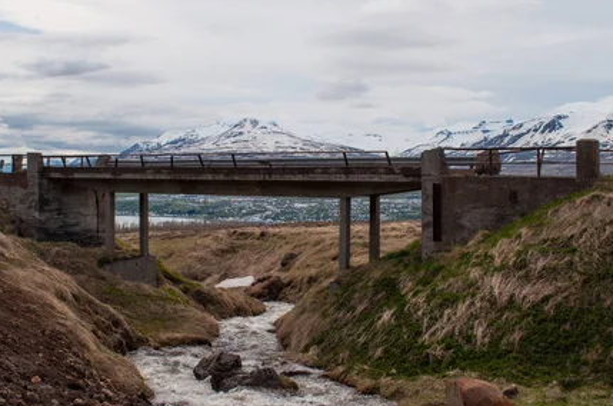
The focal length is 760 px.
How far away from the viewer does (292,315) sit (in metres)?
31.8

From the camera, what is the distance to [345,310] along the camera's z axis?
26721mm

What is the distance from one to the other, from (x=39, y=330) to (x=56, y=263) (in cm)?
1466

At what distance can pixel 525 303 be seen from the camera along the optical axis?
20.4m

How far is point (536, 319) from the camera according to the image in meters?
19.8

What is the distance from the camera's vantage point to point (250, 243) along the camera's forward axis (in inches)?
2615

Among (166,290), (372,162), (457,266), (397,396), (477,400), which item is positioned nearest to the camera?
(477,400)

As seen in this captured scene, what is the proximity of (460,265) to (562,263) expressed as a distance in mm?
3955

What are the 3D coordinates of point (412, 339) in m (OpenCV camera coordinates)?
(3.03, 3.91, 21.85)

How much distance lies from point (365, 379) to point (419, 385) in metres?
2.20

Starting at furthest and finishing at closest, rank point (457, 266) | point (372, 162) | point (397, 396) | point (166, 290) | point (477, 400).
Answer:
point (166, 290)
point (372, 162)
point (457, 266)
point (397, 396)
point (477, 400)

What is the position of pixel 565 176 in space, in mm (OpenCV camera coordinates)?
(8828, -904, 26047)

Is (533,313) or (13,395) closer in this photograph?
(13,395)

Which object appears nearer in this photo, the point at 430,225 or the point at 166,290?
the point at 430,225

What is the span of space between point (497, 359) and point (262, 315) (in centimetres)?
2309

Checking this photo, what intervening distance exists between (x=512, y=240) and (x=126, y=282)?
59.4 ft

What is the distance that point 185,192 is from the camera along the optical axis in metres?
39.0

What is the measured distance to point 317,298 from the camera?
30954 millimetres

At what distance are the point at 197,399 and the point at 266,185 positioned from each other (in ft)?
54.4

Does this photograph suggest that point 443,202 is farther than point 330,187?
No

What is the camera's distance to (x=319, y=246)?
56684mm

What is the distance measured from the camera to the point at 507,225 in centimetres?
2612

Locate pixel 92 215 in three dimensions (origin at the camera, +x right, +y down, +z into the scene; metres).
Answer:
(-12.33, 0.70, 43.32)
